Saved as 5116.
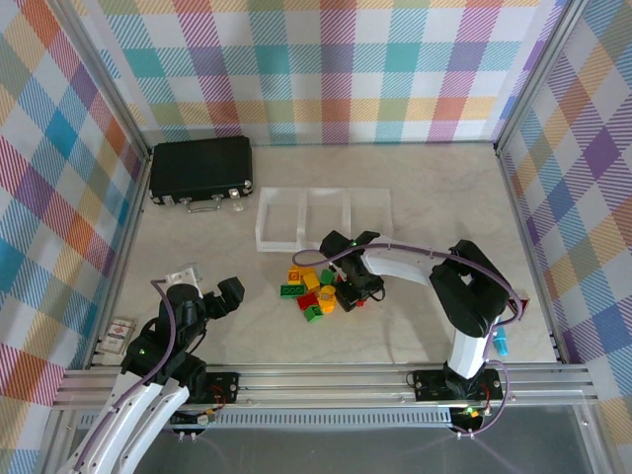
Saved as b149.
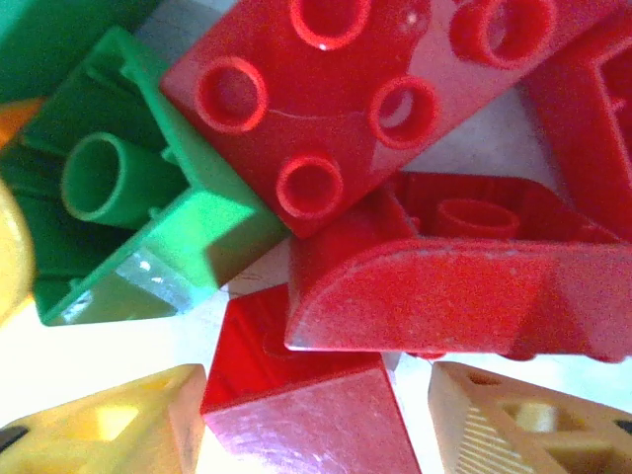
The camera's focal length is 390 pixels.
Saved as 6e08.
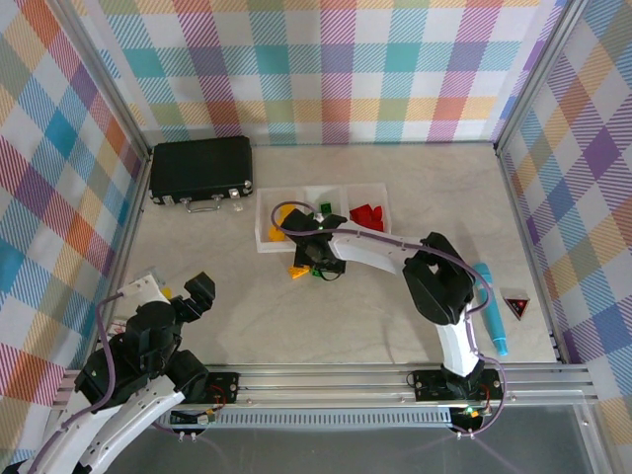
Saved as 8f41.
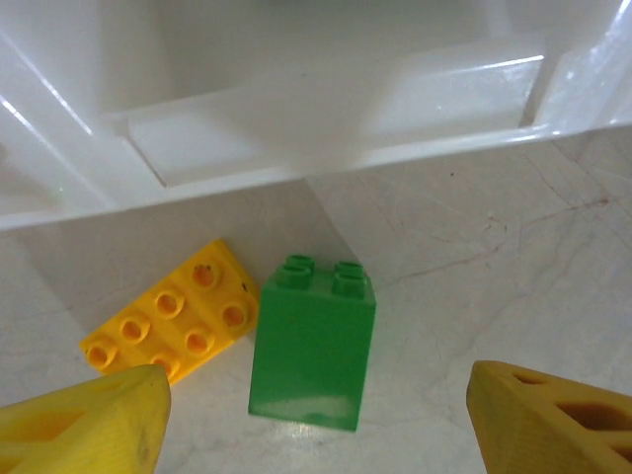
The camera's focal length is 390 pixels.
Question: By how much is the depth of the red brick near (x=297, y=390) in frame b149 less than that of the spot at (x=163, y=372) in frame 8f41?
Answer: 1.1 inches

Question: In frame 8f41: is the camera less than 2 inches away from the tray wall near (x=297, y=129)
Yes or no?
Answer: no

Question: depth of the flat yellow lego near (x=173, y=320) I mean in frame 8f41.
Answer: 5.1 inches

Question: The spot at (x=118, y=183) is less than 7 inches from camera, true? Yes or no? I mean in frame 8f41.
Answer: yes

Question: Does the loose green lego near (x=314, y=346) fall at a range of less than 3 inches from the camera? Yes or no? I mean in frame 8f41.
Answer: no

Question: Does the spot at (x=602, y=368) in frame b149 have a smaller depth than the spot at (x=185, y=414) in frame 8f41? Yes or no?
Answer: yes

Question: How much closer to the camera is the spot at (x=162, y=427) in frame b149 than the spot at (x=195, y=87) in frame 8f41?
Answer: 2.3 inches

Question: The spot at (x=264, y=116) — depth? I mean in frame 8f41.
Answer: 3.3 inches

